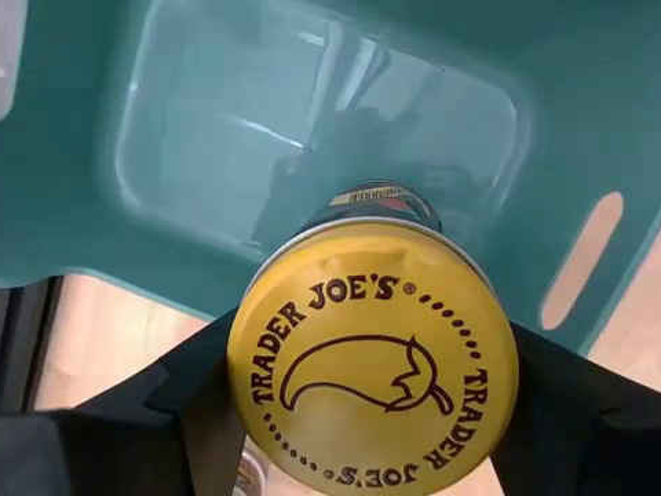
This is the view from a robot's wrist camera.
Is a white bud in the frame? no
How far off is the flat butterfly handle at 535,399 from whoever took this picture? The camera can't see the flat butterfly handle from here.
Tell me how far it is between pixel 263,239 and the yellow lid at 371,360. 14.5 cm
